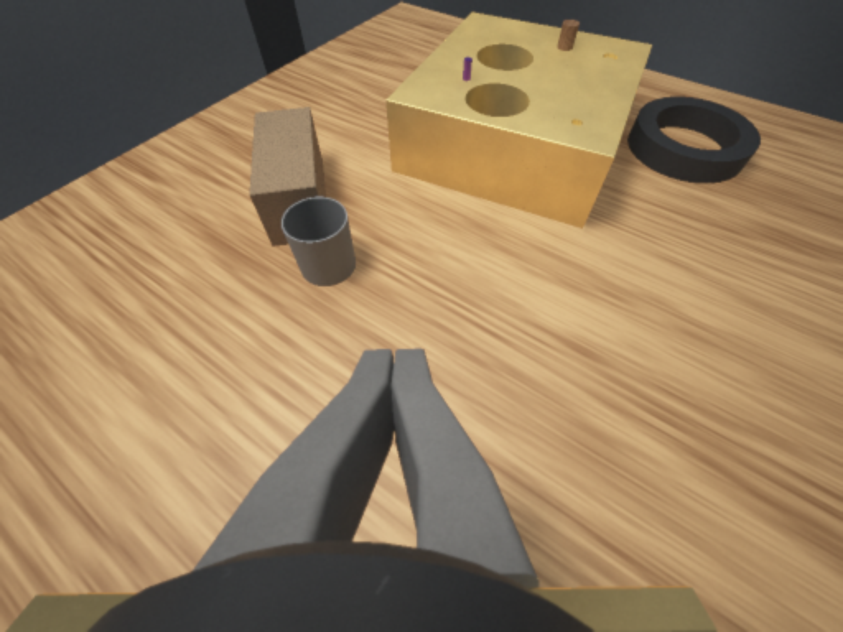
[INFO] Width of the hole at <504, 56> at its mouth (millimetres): 53 millimetres
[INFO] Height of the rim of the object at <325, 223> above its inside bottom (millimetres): 46 millimetres
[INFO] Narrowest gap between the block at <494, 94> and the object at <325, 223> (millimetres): 104 millimetres
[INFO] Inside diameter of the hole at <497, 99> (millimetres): 53 millimetres
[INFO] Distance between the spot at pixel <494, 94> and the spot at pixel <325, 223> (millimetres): 190 millimetres
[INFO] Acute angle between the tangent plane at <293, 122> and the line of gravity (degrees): 90°
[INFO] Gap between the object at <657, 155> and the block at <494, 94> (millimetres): 12 millimetres
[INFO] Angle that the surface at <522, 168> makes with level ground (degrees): 90°
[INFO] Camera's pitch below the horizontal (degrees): 56°
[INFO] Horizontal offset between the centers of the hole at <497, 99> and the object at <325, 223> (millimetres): 182 millimetres
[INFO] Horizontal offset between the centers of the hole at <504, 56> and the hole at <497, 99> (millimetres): 77 millimetres
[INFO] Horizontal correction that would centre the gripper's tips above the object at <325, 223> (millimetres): 177 millimetres
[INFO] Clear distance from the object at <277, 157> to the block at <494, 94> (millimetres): 65 millimetres
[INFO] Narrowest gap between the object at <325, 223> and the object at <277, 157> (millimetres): 5 millimetres
